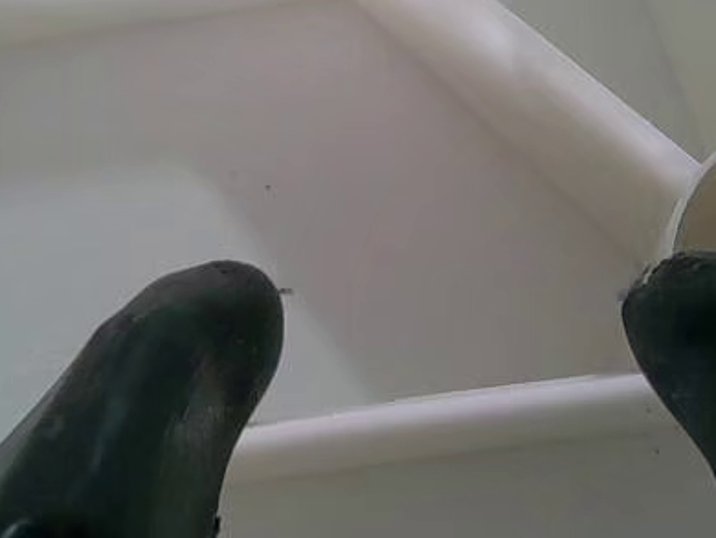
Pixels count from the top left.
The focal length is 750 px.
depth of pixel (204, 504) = 3.0 inches.
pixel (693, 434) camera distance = 3.4 inches.
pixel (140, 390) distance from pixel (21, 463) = 0.4 inches.
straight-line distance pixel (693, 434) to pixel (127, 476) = 2.5 inches.
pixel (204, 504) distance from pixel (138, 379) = 0.6 inches.
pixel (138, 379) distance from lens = 2.7 inches.
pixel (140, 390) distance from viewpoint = 2.7 inches.
